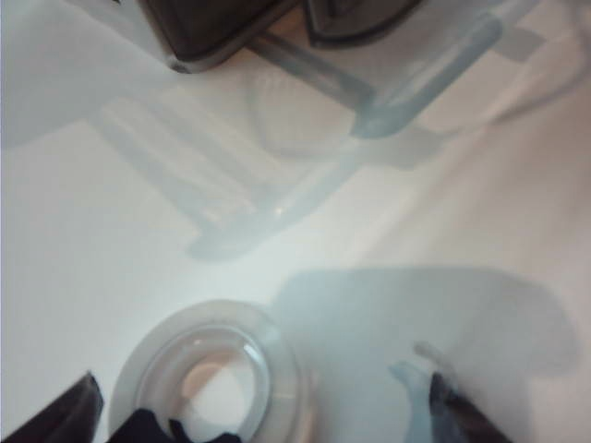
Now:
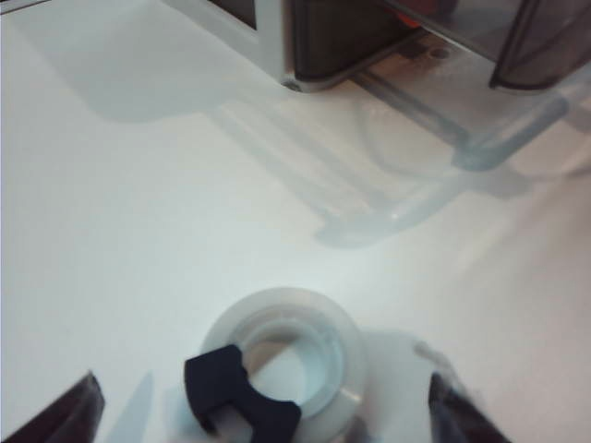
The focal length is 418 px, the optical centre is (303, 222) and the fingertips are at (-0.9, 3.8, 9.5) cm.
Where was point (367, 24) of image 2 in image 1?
out of view
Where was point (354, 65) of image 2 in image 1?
[243, 29]
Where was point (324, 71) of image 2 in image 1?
[208, 45]
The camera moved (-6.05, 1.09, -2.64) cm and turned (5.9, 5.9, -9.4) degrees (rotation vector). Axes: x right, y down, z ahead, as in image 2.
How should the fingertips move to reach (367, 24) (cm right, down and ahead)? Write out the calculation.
Same point in image 1: out of view, so can't triangulate
Estimated depth ≈ 20.5 cm
Right of the camera = (x − centre x) × depth ÷ focal length = (367 − 303) × 20.5 ÷ 418 = 3.1 cm
Down from the camera = (y − centre y) × depth ÷ focal length = (24 − 222) × 20.5 ÷ 418 = -9.7 cm
From the fingertips = (right, down, depth) − fingertips = (3.1, -9.7, 20.5) − (-0.9, 3.8, 9.5) = (4.0, -13.5, 11.0) cm
Would closing now pinch that exact spot? no
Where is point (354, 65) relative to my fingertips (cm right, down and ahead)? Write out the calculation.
Same point in image 1: (243, 29)
Lens distortion: small
Corrected for the turn = (243, 29) rotated by (-5.9, -5.9, 9.4) degrees = (230, 66)
Parallax in x = 230 − 354 = -124 px
Pixels from centre = 230 − 303 = -73 px
Depth = (focal length × move right − pixels from centre × move ahead) ÷ parallax = (418 × (-6.05) − (-73) × (-2.64)) ÷ (-124) = (-2528.9 − 192.72) ÷ (-124) = -2721.62 ÷ (-124) = 21.9 cm
Right of the camera = (x − centre x) × depth ÷ focal length = (354 − 303) × 21.9 ÷ 418 = 2.7 cm
Down from the camera = (y − centre y) × depth ÷ focal length = (65 − 222) × 21.9 ÷ 418 = -8.2 cm
From the fingertips = (right, down, depth) − fingertips = (2.7, -8.2, 21.9) − (-0.9, 3.8, 9.5) = (3.6, -12.0, 12.4) cm
Would closing now pinch that exact spot? no
